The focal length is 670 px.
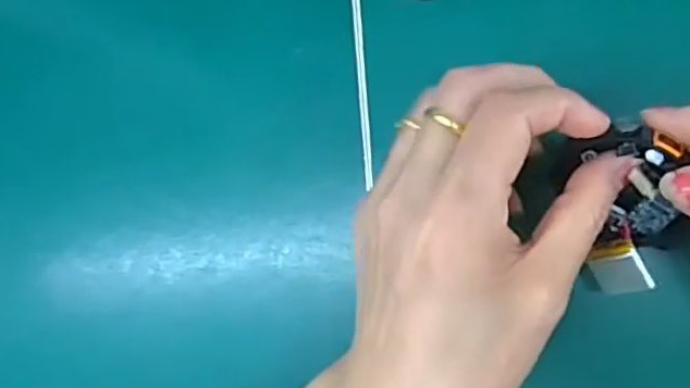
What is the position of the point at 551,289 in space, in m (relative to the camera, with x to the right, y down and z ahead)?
(0.063, 0.029, 0.197)

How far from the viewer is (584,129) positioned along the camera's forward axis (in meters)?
0.20

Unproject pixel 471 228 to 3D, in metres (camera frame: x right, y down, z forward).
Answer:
(0.036, 0.009, 0.181)

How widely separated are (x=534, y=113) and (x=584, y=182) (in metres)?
0.03

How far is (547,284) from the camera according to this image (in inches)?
7.74

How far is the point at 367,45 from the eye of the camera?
0.935 ft

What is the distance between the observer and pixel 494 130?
18.5 centimetres

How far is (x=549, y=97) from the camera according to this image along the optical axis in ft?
0.61

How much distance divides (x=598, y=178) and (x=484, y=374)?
0.07 metres

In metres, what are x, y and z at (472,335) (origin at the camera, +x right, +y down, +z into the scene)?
(0.038, 0.039, 0.190)

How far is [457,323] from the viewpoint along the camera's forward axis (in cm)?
18.7

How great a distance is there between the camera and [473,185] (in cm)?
18.1

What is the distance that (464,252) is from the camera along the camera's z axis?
181 mm

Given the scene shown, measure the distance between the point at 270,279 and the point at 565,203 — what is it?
134 mm

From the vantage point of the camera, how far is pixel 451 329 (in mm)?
189
